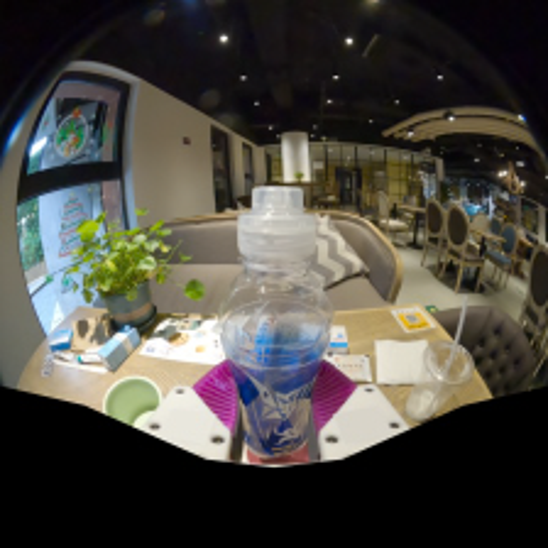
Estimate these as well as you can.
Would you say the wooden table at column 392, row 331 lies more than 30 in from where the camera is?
No
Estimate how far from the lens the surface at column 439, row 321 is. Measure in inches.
22.7 in
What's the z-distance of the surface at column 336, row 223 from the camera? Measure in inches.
50.7 in
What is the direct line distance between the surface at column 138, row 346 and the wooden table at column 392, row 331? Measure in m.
0.580 m
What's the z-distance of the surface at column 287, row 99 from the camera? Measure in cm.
319.3 cm
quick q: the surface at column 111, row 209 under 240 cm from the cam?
Yes
